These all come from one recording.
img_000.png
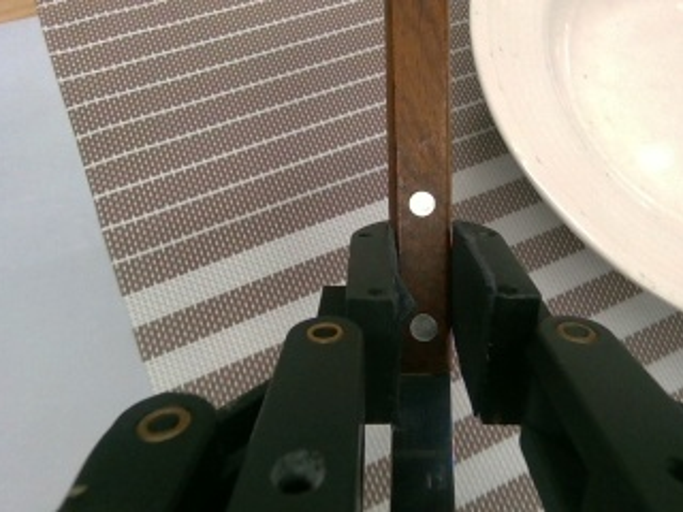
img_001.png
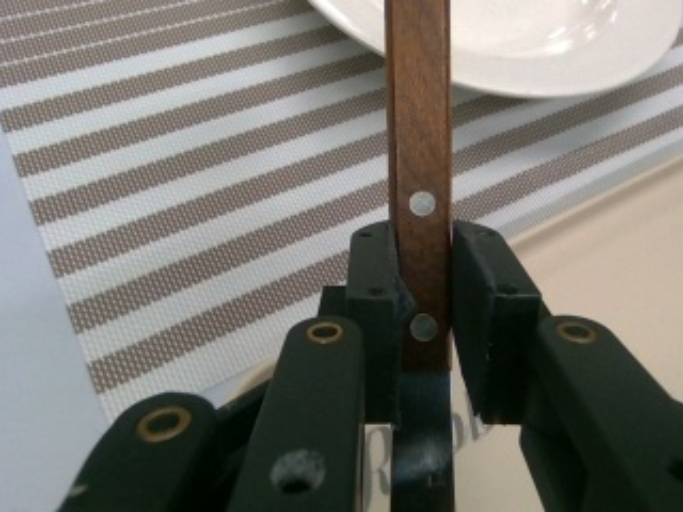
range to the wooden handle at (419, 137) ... 95 mm
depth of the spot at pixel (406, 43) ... 94 mm
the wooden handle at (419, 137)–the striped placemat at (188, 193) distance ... 124 mm
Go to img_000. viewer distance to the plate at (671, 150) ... 173 mm
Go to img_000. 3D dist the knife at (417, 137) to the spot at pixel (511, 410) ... 56 mm
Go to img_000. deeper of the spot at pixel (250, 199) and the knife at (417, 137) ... the spot at pixel (250, 199)
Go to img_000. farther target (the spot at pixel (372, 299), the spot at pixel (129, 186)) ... the spot at pixel (129, 186)
